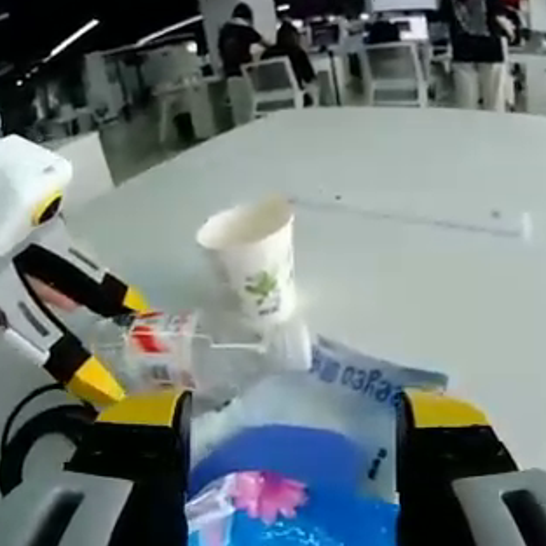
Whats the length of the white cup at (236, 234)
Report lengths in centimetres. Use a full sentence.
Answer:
Lengthwise, the white cup at (236, 234) comes in at around 9.5 cm.
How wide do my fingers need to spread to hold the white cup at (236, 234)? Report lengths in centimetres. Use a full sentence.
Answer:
The breadth of the white cup at (236, 234) is about 5.6 cm.
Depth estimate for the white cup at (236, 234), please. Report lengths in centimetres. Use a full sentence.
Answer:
From where the picture was taken, the white cup at (236, 234) is about 29.2 cm away.
